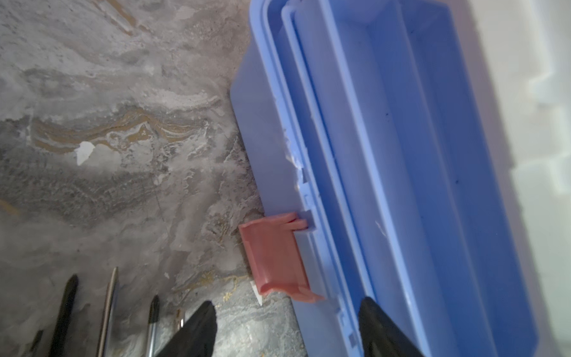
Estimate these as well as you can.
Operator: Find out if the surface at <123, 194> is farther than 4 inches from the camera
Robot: yes
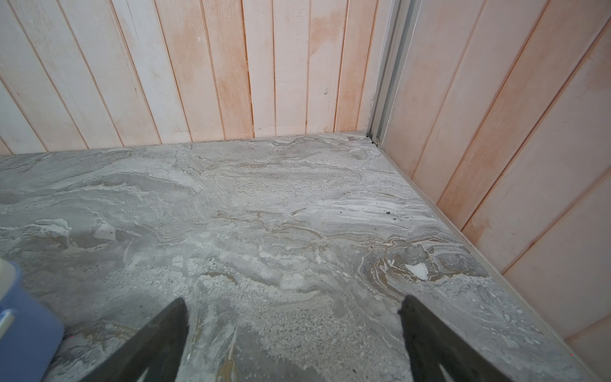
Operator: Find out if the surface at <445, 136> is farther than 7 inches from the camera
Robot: yes
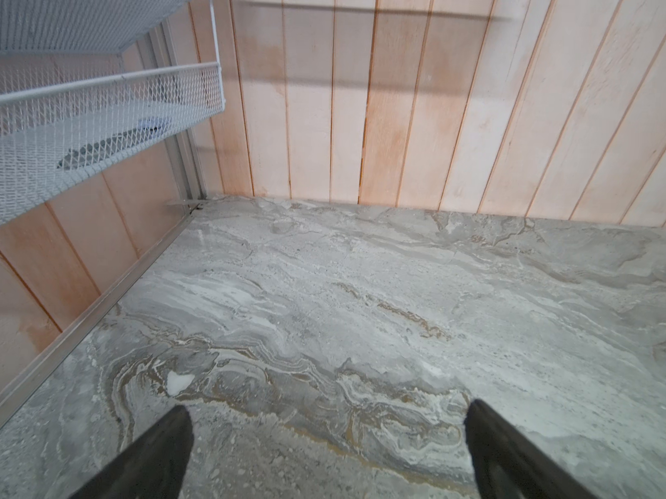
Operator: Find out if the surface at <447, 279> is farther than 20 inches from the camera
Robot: no
